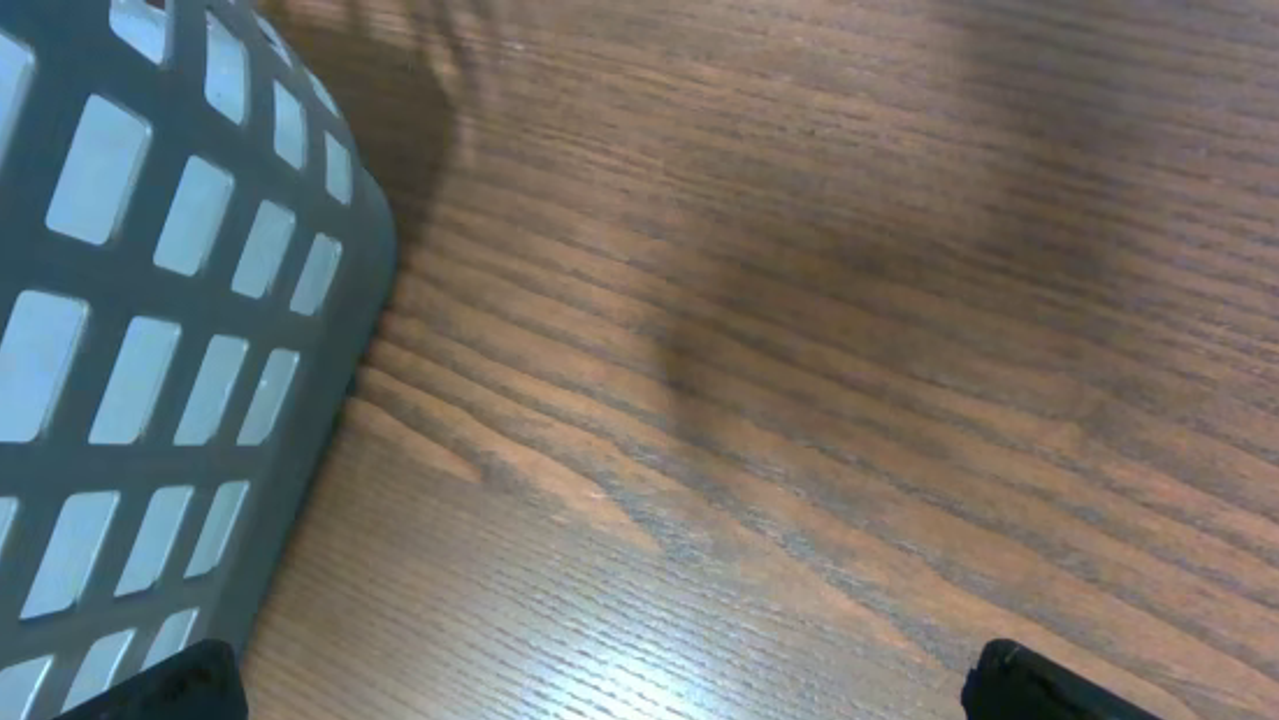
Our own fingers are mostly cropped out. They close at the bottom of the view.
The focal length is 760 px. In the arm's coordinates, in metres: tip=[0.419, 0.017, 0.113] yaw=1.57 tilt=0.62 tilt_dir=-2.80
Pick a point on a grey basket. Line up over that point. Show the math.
Grey basket: at (124, 240)
Where the gripper would land: (687, 593)
Gap right in the image ≈ -0.081 m
Gap up in the image ≈ 0.066 m
Image right, in the arm's axes = (cos(yaw), sin(yaw)) = (cos(1.57), sin(1.57)) = (0.001, 1.000)
Image up, in the arm's axes = (-sin(yaw), cos(yaw)) = (-1.000, 0.001)
Move = gap right × image right + gap up × image up = -0.081 × (0.001, 1.000) + 0.066 × (-1.000, 0.001) = (-0.066, -0.081) m
Target = tip + move = (0.419, 0.017) + (-0.066, -0.081) = (0.353, -0.064) m
Distance to move = √((-0.066)² + (-0.081)²) = 0.104 m
Lined up already (within 0.02 m)? 0.104 ≥ 0.02, so no
